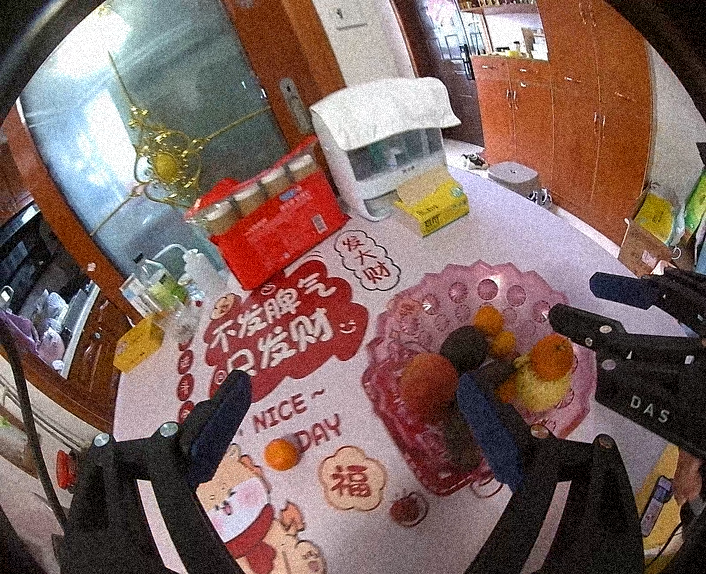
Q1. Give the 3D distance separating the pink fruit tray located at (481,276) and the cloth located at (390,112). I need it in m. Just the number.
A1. 0.354

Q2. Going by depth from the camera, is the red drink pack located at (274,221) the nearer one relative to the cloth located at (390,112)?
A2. No

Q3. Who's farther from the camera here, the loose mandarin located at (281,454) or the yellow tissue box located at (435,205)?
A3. yellow tissue box

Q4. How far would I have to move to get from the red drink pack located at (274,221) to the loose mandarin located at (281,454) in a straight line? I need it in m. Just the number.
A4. 0.424

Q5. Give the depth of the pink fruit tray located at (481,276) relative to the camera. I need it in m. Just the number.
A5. 0.346

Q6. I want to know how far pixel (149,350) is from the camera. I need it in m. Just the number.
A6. 0.546

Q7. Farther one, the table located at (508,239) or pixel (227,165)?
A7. pixel (227,165)

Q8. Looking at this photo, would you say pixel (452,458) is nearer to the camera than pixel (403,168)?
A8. Yes

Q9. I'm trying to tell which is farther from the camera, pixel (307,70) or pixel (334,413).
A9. pixel (307,70)

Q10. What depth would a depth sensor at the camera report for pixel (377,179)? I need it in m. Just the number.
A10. 0.510

